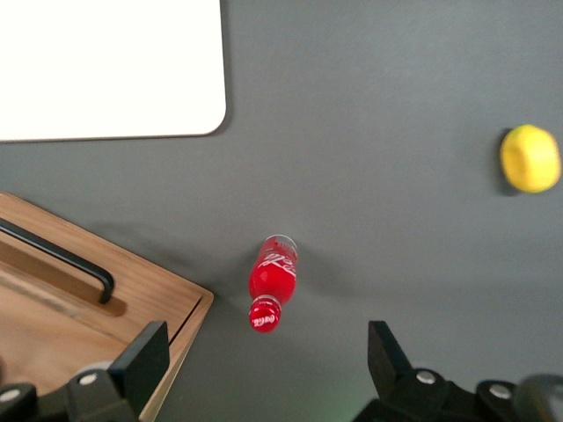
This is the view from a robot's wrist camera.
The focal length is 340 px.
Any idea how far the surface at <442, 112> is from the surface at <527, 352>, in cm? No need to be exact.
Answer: 37 cm
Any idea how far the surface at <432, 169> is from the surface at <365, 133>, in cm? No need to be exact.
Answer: 10 cm
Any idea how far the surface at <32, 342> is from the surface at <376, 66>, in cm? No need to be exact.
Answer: 46 cm
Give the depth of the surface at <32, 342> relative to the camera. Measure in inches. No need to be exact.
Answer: 11 in
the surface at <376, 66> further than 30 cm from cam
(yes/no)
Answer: yes
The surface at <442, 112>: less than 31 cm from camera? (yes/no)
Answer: no
